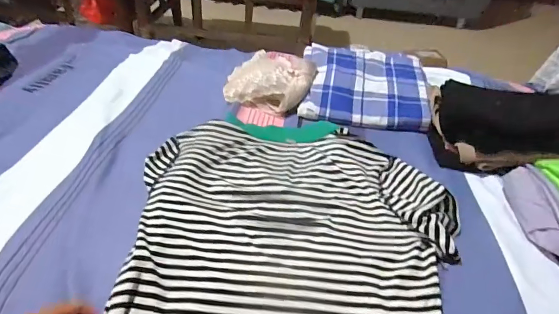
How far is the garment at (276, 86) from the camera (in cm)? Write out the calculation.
Endpoints: (232, 71), (309, 90)
True size ≈ 17.7 cm
Apparent size = sqrt((309 - 232)^2 + (90 - 71)^2) = 79 px
Focal length ≈ 360 px
Depth = focal length * true size / apparent size = 360 * 17.7 / 79 = 80.7 cm
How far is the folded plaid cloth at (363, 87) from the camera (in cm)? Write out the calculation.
Endpoints: (298, 106), (430, 121)
True size ≈ 29.7 cm
Apparent size = sqrt((430 - 298)^2 + (121 - 106)^2) = 133 px
Depth = focal length * true size / apparent size = 360 * 29.7 / 133 = 80.4 cm
